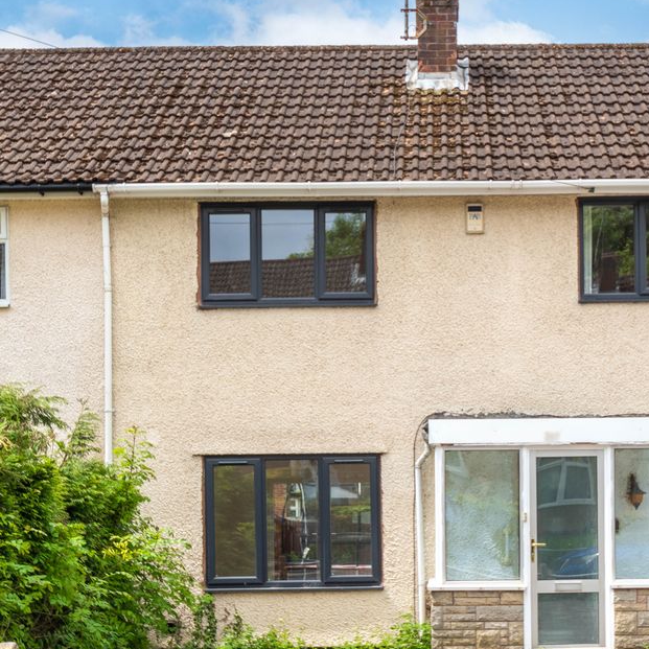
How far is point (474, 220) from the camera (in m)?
13.836
